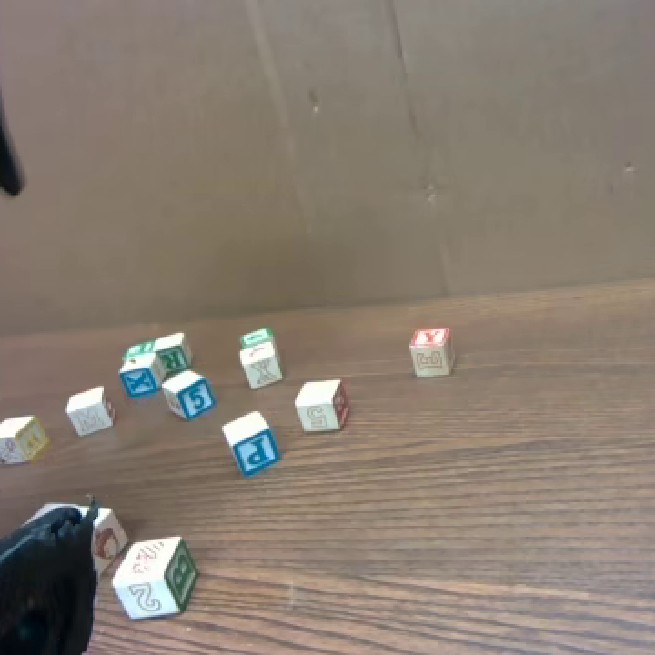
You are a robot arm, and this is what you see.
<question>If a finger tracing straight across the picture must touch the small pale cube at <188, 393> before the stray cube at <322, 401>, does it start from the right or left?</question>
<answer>left</answer>
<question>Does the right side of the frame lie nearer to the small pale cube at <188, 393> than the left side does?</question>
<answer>no</answer>
